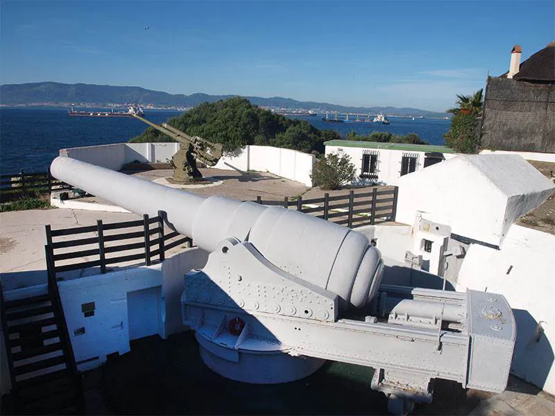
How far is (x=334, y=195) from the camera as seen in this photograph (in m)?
15.2

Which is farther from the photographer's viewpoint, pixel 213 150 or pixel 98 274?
pixel 213 150

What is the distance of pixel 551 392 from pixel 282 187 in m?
11.5

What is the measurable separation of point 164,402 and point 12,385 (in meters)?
1.86

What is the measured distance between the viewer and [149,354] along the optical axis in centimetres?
709

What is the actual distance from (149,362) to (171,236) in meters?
2.10

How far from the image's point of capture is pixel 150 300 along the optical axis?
7352mm

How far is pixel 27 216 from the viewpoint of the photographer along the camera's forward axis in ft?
37.1

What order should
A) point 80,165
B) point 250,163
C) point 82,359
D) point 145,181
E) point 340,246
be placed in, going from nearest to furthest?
point 340,246
point 82,359
point 145,181
point 80,165
point 250,163

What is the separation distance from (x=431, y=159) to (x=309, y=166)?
188 inches

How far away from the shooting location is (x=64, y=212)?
11.8 meters

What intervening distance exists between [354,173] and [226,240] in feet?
39.0

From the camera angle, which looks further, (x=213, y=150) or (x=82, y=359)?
(x=213, y=150)

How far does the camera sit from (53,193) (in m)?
13.0

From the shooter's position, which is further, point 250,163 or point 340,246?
point 250,163

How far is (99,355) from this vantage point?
682cm

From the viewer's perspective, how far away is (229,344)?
20.0 feet

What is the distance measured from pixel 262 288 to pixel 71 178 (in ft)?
23.5

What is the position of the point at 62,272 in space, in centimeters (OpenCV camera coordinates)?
(-342, 103, 694)

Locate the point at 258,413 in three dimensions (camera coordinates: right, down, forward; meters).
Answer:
(-0.26, 2.76, 5.83)

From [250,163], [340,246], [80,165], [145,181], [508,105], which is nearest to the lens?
[340,246]

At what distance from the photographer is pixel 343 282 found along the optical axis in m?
5.57

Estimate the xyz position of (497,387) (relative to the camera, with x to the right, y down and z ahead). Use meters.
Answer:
(2.66, 2.17, 5.25)
